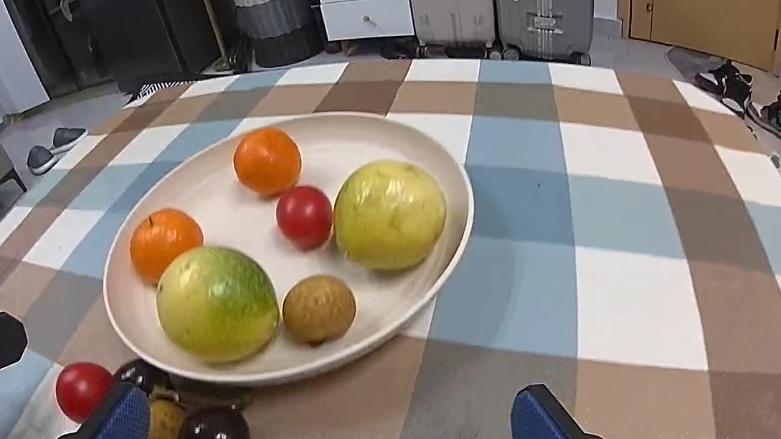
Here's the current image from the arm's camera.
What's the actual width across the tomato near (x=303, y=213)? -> 36 millimetres.
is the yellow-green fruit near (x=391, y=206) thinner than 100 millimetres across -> Yes.
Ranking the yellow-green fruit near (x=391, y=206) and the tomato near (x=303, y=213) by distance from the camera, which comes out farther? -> The tomato.
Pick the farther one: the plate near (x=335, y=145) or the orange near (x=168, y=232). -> The plate.
